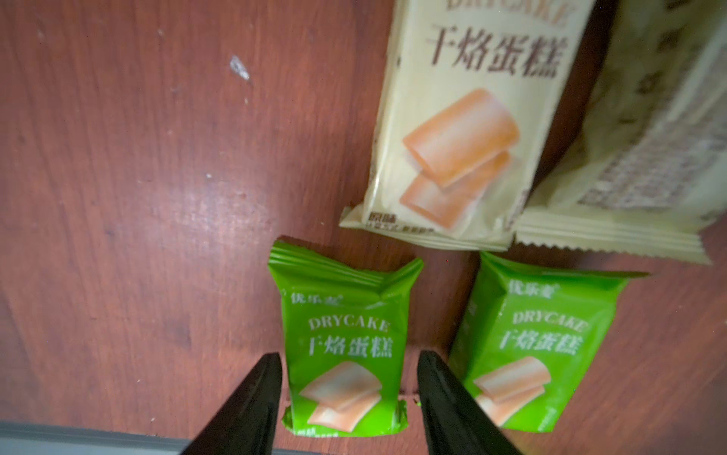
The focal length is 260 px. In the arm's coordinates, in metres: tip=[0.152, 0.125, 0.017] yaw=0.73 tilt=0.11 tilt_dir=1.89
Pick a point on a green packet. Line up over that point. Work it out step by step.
Green packet: at (342, 345)
Spot straight below the gripper: (355, 370)
Gap right in the image ~ -0.005 m
Gap up in the image ~ 0.015 m
Image right, in the arm's axes = (cos(yaw), sin(yaw)) = (cos(0.73), sin(0.73)) = (0.745, 0.667)
Image up, in the arm's axes = (-sin(yaw), cos(yaw)) = (-0.667, 0.745)
Move = gap right * image right + gap up * image up = -0.005 * (0.745, 0.667) + 0.015 * (-0.667, 0.745) = (-0.014, 0.008) m
Goal = tip + move = (0.152, 0.125) + (-0.014, 0.008) = (0.138, 0.133) m
Length of the move = sqrt((-0.014)**2 + 0.008**2) = 0.016 m
Lined up already (within 0.02 m)? 0.016 < 0.02, so yes
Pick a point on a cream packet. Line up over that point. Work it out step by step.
Cream packet: at (464, 129)
Spot straight below the gripper: (355, 370)
Gap right in the image ~ 0.024 m
Gap up in the image ~ 0.079 m
Image right, in the arm's axes = (cos(yaw), sin(yaw)) = (cos(0.73), sin(0.73)) = (0.745, 0.667)
Image up, in the arm's axes = (-sin(yaw), cos(yaw)) = (-0.667, 0.745)
Move = gap right * image right + gap up * image up = 0.024 * (0.745, 0.667) + 0.079 * (-0.667, 0.745) = (-0.035, 0.075) m
Goal = tip + move = (0.152, 0.125) + (-0.035, 0.075) = (0.117, 0.200) m
Length of the move = sqrt((-0.035)**2 + 0.075**2) = 0.083 m
Lined up already (within 0.02 m)? 0.083 >= 0.02, so no
